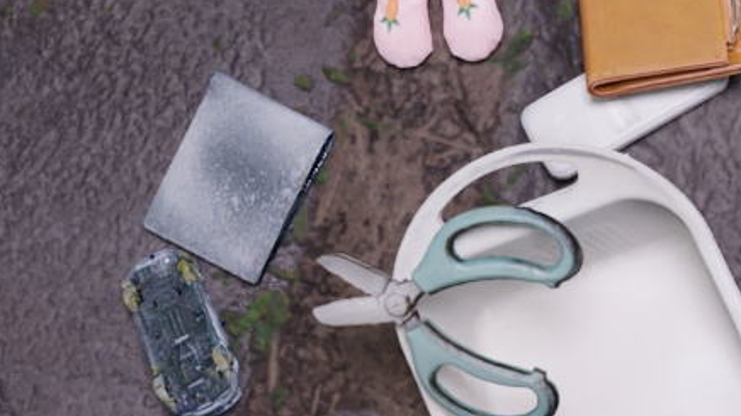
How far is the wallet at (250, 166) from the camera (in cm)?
106.7
